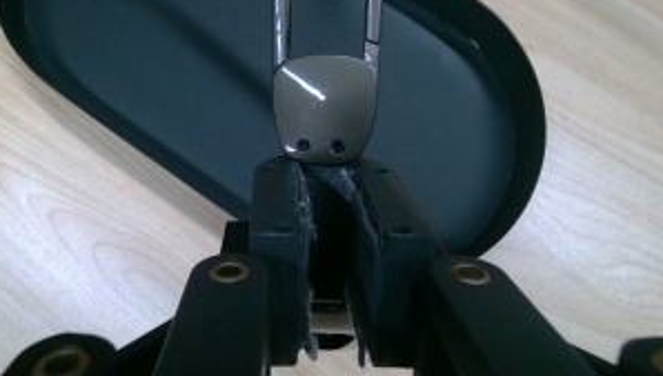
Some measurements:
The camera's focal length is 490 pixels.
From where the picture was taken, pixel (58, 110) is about 24.6 centimetres away.
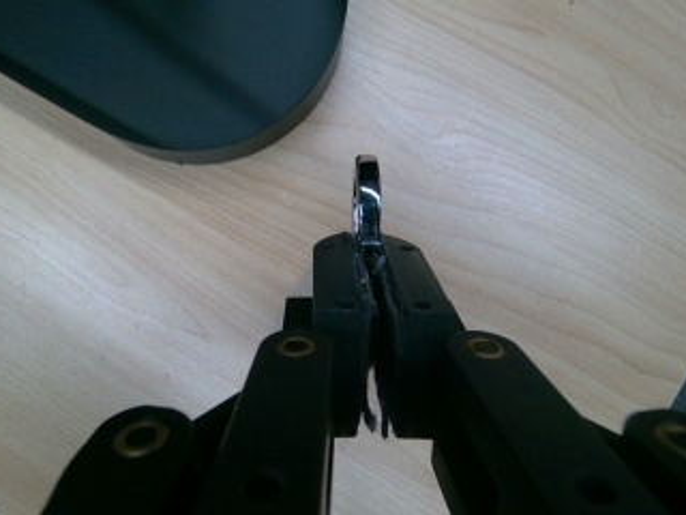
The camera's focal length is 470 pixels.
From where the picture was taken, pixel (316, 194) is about 24.3 centimetres away.
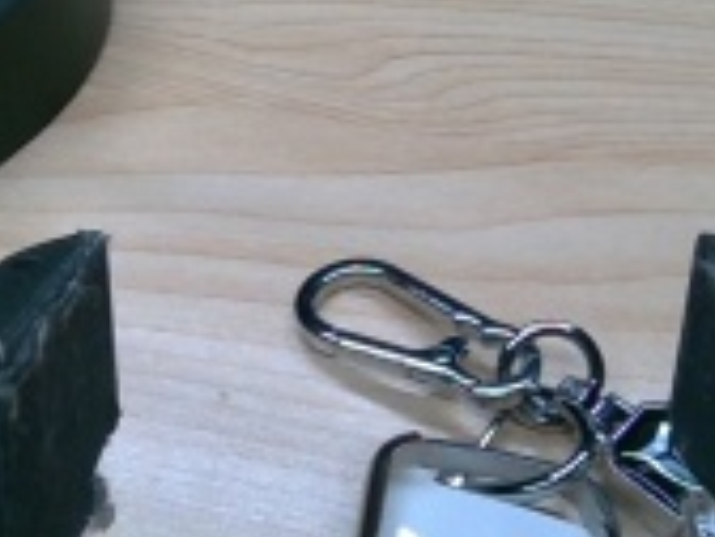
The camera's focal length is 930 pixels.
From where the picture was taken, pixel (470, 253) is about 17.8 centimetres away.
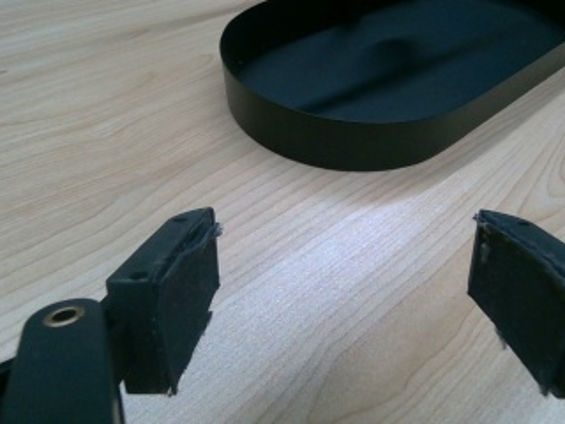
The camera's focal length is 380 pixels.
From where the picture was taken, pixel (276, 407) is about 12.3 centimetres away.
